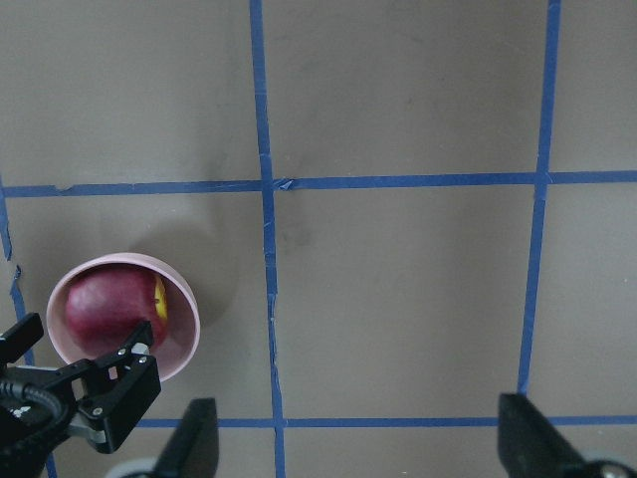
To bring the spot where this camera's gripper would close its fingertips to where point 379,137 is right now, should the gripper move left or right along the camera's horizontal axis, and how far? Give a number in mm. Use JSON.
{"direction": "right", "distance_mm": 38}

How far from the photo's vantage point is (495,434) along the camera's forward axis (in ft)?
1.493

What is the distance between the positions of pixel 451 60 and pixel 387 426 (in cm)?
34.2

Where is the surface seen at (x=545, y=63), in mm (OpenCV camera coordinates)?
(182, -143, 371)

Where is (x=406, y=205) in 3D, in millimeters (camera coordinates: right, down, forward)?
(75, -31, 402)

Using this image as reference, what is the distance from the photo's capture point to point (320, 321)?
0.431 meters

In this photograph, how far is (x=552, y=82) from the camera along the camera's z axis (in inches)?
14.72

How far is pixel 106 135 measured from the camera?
396mm

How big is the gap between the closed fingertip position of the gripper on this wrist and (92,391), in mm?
226

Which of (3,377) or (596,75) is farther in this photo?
(596,75)

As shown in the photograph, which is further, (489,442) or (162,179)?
(489,442)

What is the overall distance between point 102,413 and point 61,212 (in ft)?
0.724

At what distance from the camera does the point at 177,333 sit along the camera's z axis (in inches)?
16.06

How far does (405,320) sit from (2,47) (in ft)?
1.372

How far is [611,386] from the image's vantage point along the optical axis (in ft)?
1.440

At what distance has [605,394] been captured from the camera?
44.1cm

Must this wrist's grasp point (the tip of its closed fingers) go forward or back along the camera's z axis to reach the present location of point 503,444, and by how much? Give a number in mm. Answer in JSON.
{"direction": "back", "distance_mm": 18}

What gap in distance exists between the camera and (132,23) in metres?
0.373

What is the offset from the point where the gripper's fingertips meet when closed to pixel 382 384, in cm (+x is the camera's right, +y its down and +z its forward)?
(4.8, 8.1, 28.4)

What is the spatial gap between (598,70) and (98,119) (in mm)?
416

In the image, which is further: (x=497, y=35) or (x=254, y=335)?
(x=254, y=335)

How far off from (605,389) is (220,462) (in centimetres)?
38.6

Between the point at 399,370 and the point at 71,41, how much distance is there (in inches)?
16.02

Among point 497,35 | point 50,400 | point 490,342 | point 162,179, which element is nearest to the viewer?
point 50,400

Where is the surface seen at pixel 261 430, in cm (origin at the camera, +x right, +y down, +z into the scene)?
(-5.9, 19.0, 46.3)

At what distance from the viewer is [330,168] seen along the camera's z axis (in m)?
0.397

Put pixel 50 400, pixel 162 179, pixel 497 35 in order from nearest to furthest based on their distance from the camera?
pixel 50 400 < pixel 497 35 < pixel 162 179
